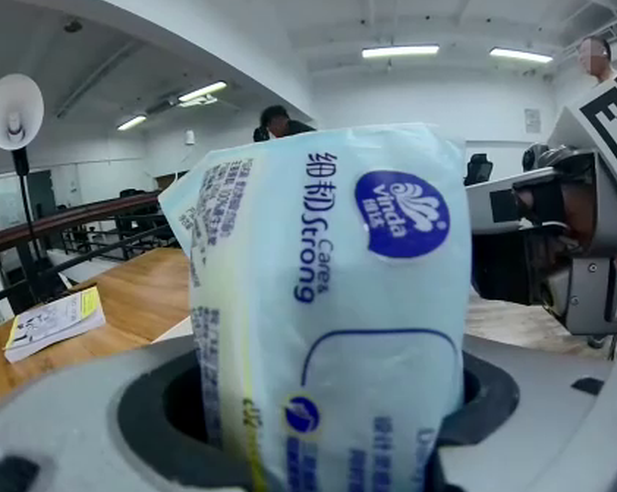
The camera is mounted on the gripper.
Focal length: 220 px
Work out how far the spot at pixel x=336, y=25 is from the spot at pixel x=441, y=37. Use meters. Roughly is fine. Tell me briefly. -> About 1.9 m.
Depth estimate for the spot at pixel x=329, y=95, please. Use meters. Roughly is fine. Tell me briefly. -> 4.1 m, roughly.
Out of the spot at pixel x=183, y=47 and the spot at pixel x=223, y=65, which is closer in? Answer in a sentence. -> That's the spot at pixel x=183, y=47.
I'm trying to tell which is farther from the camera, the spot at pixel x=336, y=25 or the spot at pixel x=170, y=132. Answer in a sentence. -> The spot at pixel x=170, y=132 lies farther out.
